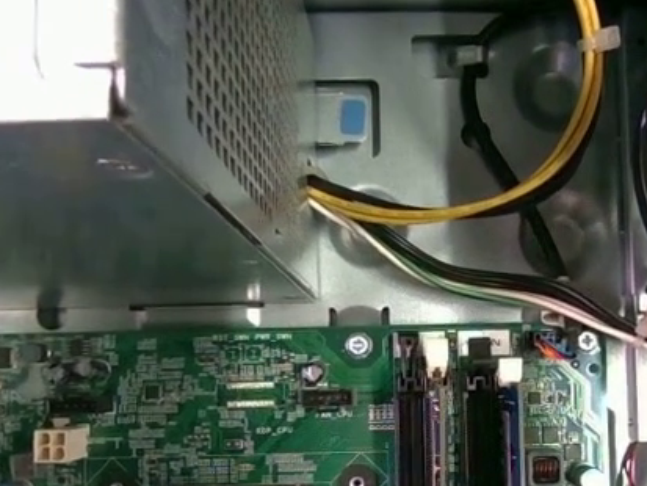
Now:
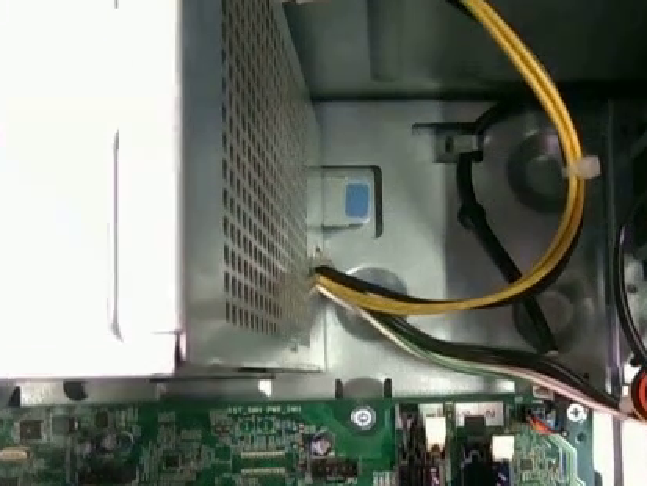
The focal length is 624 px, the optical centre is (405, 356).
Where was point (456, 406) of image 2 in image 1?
[459, 334]
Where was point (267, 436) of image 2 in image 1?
[254, 365]
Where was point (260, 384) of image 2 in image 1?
[248, 313]
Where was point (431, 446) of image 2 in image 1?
[432, 370]
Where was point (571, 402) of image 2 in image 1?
[582, 328]
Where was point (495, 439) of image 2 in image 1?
[502, 363]
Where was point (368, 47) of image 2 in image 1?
out of view
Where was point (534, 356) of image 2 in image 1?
[544, 280]
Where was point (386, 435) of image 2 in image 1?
[383, 364]
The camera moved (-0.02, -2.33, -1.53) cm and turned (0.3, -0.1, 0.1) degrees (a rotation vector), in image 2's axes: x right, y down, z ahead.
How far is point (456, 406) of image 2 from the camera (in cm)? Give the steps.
In image 1: (459, 334)
Lens distortion: small
Corrected for the turn = (459, 334) rotated by (-0.3, 0.1, -0.1) degrees = (460, 337)
Shift in y = 337 − 406 = -69 px
Pixels from centre = 337 − 356 = -19 px
Depth = (focal length × move down − pixels from centre × move ahead) ÷ shift = (624 × (-2.33) − (-19) × (-1.53)) ÷ (-69) = (-1453.92 − 29.07) ÷ (-69) = -1482.99 ÷ (-69) = 21.5 cm
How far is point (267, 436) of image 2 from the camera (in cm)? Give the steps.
In image 1: (254, 365)
Lens distortion: small
Corrected for the turn = (254, 365) rotated by (-0.3, 0.1, -0.1) degrees = (255, 369)
Shift in y = 369 − 436 = -67 px
Pixels from centre = 369 − 356 = 13 px
Depth = (focal length × move down − pixels from centre × move ahead) ÷ shift = (624 × (-2.33) − 13 × (-1.53)) ÷ (-67) = (-1453.92 − (-19.89)) ÷ (-67) = -1434.03 ÷ (-67) = 21.4 cm
